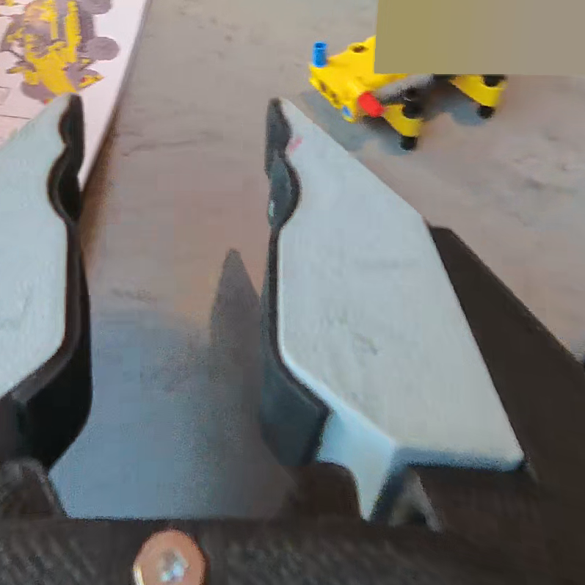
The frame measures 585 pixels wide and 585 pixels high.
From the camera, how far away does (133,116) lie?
0.211 m

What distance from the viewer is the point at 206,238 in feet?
0.638

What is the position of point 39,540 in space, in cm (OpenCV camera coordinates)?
(-2.3, 2.1, 5.5)

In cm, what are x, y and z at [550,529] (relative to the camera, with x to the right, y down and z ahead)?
(2.3, 2.1, 6.9)

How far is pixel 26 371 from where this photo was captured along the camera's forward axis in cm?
6.9

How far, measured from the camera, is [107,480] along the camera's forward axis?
164 millimetres

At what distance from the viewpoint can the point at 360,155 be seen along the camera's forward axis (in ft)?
0.703

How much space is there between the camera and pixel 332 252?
0.091 metres

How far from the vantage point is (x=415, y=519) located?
71 mm

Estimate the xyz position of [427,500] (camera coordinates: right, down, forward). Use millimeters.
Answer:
(12, 19, 68)

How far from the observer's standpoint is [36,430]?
7.1 centimetres

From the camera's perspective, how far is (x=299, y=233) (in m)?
0.093
